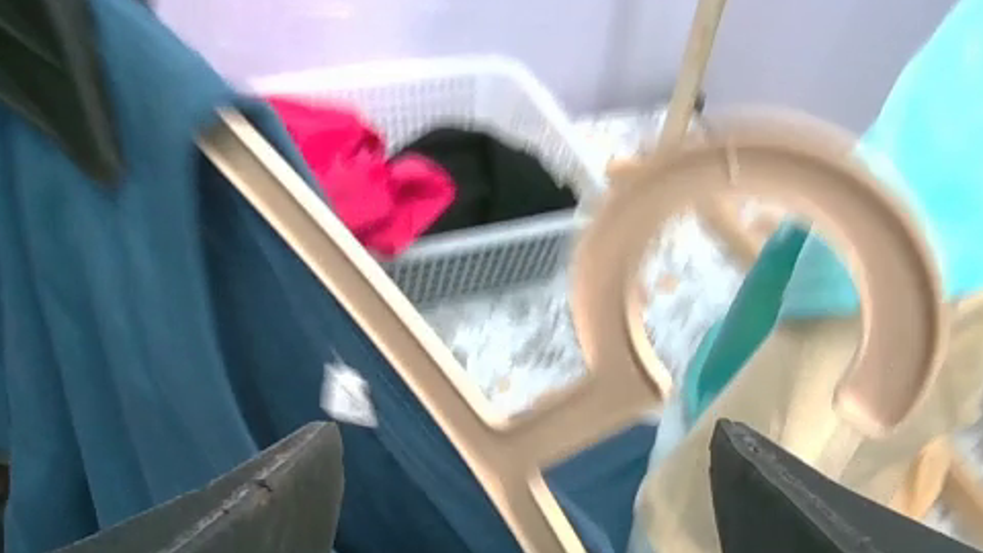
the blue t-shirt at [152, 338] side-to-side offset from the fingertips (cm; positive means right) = -12.2
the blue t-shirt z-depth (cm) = 25.9
